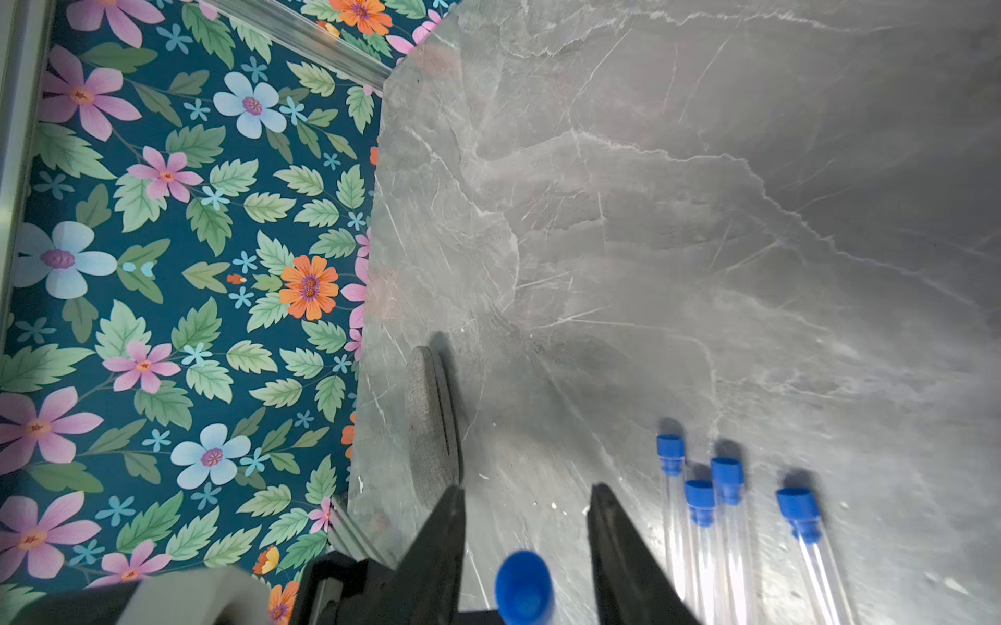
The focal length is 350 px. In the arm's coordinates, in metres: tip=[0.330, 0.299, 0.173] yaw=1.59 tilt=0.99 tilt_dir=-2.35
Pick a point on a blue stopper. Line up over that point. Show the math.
Blue stopper: at (797, 502)
Spot straight below the gripper: (721, 434)
Gap right in the image ≈ 0.035 m
Gap up in the image ≈ -0.024 m
Image right, in the arm's axes = (cos(yaw), sin(yaw)) = (cos(1.59), sin(1.59)) = (-0.019, 1.000)
Image up, in the arm's axes = (-sin(yaw), cos(yaw)) = (-1.000, -0.019)
Move = gap right × image right + gap up × image up = 0.035 × (-0.019, 1.000) + (-0.024) × (-1.000, -0.019) = (0.023, 0.035) m
Goal = tip + move = (0.330, 0.299) + (0.023, 0.035) = (0.353, 0.334) m
Distance to move = √(0.023² + 0.035²) = 0.042 m
Already lined up (within 0.02 m)? 0.042 ≥ 0.02, so no
